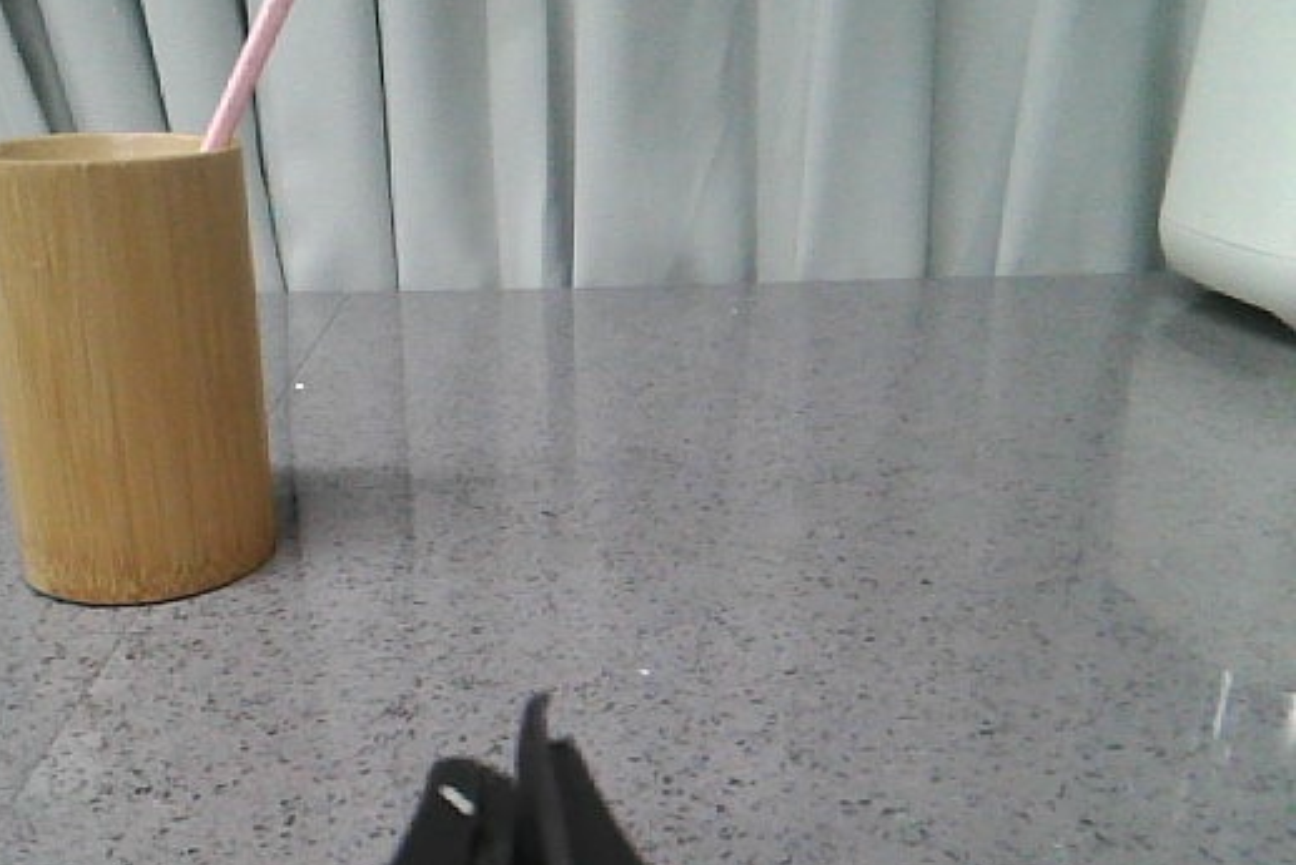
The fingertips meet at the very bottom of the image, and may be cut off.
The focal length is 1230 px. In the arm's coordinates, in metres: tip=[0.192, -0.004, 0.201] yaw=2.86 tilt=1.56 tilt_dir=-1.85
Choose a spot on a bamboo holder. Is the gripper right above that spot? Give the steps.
Bamboo holder: pixel (121, 364)
Spot straight below the gripper: below the picture
Gap right in the picture ≈ -0.107 m
Gap up in the picture ≈ 0.238 m
Picture right, in the arm's axes = (cos(yaw), sin(yaw)) = (cos(2.86), sin(2.86)) = (-0.961, 0.278)
Picture up, in the arm's axes = (-sin(yaw), cos(yaw)) = (-0.278, -0.961)
Move = gap right × picture right + gap up × picture up = -0.107 × (-0.961, 0.278) + 0.238 × (-0.278, -0.961) = (0.037, -0.258) m
Goal = tip + move = (0.192, -0.004) + (0.037, -0.258) = (0.229, -0.262) m
Distance to move = √(0.037² + (-0.258)²) = 0.261 m
Lined up (within 0.02 m)? 0.261 ≥ 0.02, so no
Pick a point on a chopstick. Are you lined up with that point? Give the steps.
Chopstick: pixel (261, 41)
Spot straight below the gripper: below the picture
Gap right in the picture ≈ -0.066 m
Gap up in the picture ≈ 0.294 m
Picture right, in the arm's axes = (cos(yaw), sin(yaw)) = (cos(2.86), sin(2.86)) = (-0.961, 0.278)
Picture up, in the arm's axes = (-sin(yaw), cos(yaw)) = (-0.278, -0.961)
Move = gap right × picture right + gap up × picture up = -0.066 × (-0.961, 0.278) + 0.294 × (-0.278, -0.961) = (-0.018, -0.301) m
Goal = tip + move = (0.192, -0.004) + (-0.018, -0.301) = (0.174, -0.305) m
Distance to move = √((-0.018)² + (-0.301)²) = 0.302 m
Lined up (within 0.02 m)? 0.302 ≥ 0.02, so no
